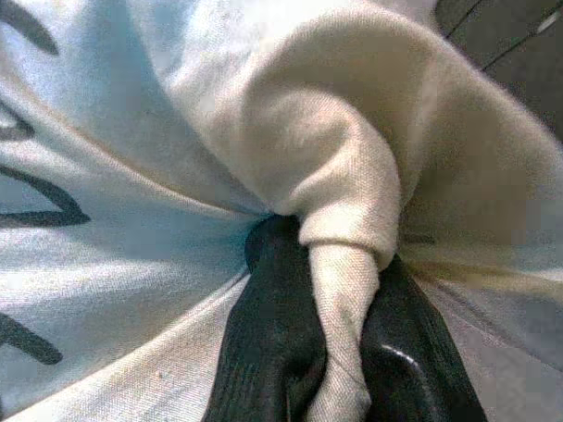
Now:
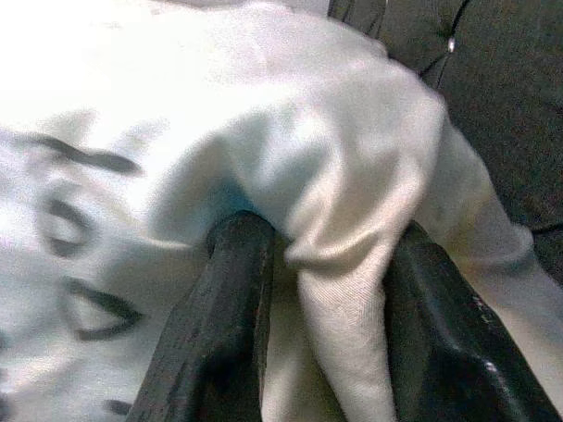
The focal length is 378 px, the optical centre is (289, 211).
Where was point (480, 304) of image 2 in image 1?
on the gripper
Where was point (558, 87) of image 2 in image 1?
out of view
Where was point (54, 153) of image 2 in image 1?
out of view
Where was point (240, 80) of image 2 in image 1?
out of view
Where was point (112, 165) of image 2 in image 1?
moved
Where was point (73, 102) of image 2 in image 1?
out of view
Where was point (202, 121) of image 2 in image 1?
out of view
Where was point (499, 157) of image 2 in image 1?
out of view
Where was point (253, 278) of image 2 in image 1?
on the gripper
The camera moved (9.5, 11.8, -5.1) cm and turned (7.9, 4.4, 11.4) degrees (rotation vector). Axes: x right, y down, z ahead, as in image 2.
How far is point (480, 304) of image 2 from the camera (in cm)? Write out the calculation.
Same point in image 1: it moves with the camera, so can't triangulate
Depth by eye ~ 6.4 cm
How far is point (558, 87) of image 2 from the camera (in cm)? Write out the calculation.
Same point in image 1: out of view, so can't triangulate
Depth by eye ~ 23.0 cm
